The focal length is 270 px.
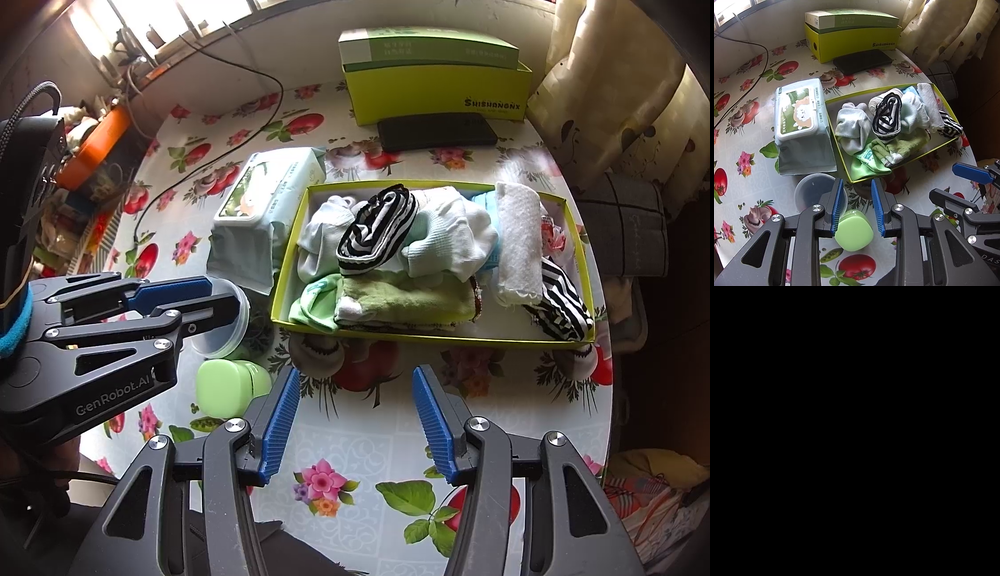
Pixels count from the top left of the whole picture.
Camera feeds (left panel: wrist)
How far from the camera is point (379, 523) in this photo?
6.96 inches

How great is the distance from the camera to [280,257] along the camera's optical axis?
0.816 feet

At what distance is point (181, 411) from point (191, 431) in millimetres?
27

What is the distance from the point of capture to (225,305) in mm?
146

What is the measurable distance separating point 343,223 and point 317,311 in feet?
0.261

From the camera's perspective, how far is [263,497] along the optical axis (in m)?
0.202

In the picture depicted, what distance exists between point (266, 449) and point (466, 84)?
440 mm

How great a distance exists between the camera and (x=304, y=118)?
395 mm

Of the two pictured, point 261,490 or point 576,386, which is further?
point 261,490

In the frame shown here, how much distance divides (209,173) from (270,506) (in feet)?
1.637

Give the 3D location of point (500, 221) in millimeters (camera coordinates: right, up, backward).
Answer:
(120, 66, -195)

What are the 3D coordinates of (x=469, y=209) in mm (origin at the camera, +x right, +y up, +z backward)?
(88, 71, -188)

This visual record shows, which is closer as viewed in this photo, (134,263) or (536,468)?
(536,468)

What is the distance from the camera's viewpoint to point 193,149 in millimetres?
451

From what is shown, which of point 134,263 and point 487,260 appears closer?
point 487,260

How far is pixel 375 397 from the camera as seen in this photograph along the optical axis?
0.220m

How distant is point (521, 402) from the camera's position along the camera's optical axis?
190 millimetres
